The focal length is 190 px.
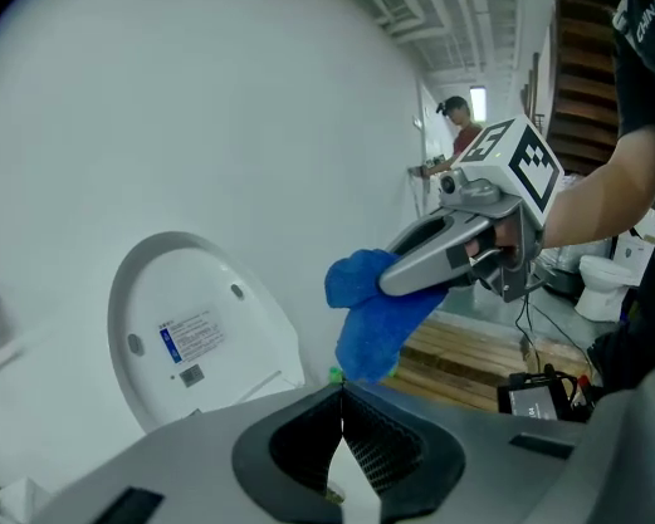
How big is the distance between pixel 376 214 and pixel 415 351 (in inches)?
34.69

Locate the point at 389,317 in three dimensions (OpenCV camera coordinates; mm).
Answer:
(54, 48, 156)

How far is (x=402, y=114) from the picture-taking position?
52.50 inches

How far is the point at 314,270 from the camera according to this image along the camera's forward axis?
805mm

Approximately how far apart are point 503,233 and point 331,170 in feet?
2.66

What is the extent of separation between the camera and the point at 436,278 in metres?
0.14

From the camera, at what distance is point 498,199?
0.376ft

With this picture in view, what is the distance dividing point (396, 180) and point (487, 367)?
1359 millimetres

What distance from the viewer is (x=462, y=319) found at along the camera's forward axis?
1.10 metres

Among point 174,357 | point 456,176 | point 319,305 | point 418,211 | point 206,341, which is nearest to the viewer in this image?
point 456,176

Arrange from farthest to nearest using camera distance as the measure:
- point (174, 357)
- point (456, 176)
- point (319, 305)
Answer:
1. point (319, 305)
2. point (174, 357)
3. point (456, 176)

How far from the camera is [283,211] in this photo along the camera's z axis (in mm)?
669

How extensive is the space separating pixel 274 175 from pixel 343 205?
0.38 m

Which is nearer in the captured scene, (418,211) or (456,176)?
(456,176)

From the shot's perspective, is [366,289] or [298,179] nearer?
[366,289]

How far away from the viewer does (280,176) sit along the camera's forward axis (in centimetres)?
64.7

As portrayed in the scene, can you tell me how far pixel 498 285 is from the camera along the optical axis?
0.467 feet

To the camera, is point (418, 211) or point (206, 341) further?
point (418, 211)

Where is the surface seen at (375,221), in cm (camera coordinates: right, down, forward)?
(28.7, -24.9, 113.1)

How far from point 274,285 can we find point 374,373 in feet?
1.83

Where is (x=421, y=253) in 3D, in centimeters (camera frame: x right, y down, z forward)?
(7.5, -0.8, 14.1)

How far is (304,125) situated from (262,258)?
55.5cm

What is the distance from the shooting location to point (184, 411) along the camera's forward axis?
1.010 ft
